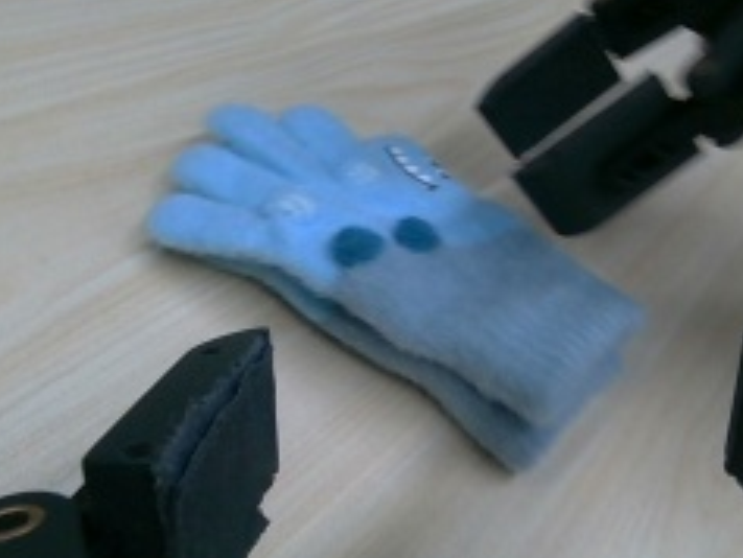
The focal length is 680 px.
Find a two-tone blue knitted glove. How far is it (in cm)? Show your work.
Position in the image: (327, 211)
Endpoints: (211, 144), (597, 391)
Size in the image = √((597 − 211)² + (391 − 144)²) = 458 px
Real size ≈ 13.2 cm
Distance from the camera = focal length × real size ÷ size in the image = 680 × 13.2 ÷ 458 = 19.6 cm
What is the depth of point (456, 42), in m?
0.31
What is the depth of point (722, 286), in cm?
26.6
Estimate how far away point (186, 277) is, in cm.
18.0
